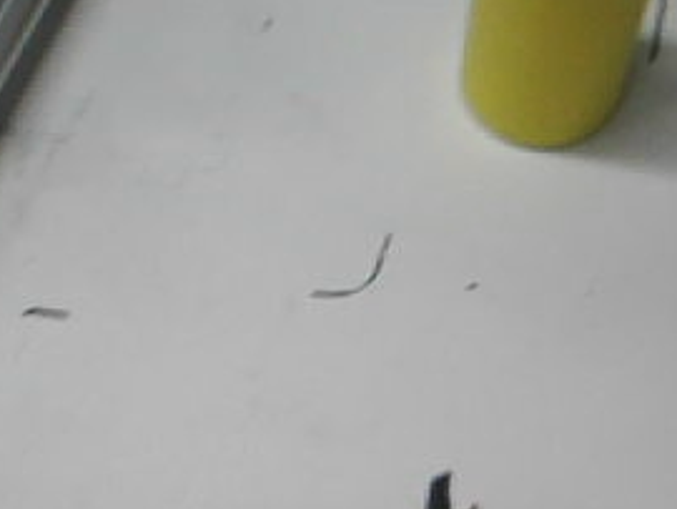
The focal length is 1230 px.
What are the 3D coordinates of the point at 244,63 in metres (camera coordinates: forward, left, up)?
(0.491, 0.037, 0.075)

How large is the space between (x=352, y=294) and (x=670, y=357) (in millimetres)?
113

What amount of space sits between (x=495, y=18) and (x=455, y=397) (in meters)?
0.130

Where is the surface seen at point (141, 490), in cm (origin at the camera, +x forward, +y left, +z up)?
(39.7, 6.3, -7.5)

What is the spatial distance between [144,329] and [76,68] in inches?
4.72

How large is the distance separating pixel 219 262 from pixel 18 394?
8.2cm

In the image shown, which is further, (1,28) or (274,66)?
(274,66)

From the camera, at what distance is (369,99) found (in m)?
0.482

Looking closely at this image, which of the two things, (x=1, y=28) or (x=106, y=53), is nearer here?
(x=1, y=28)

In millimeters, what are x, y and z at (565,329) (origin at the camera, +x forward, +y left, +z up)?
(428, -79, -26)

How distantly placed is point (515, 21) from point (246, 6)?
0.436ft

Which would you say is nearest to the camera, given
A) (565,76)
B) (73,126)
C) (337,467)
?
(337,467)

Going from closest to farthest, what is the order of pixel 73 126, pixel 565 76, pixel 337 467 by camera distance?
1. pixel 337 467
2. pixel 565 76
3. pixel 73 126

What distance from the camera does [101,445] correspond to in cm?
40.4

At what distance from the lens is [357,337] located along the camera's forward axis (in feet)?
1.399

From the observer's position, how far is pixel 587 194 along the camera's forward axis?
458 mm

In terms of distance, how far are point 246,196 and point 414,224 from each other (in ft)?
0.206

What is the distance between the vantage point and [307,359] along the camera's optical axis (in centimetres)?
42.2

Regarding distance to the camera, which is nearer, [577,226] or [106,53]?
[577,226]

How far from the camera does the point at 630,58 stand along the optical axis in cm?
45.2

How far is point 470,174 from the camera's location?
1.520 ft

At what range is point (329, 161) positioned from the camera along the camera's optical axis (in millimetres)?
466

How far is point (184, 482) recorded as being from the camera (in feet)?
1.304
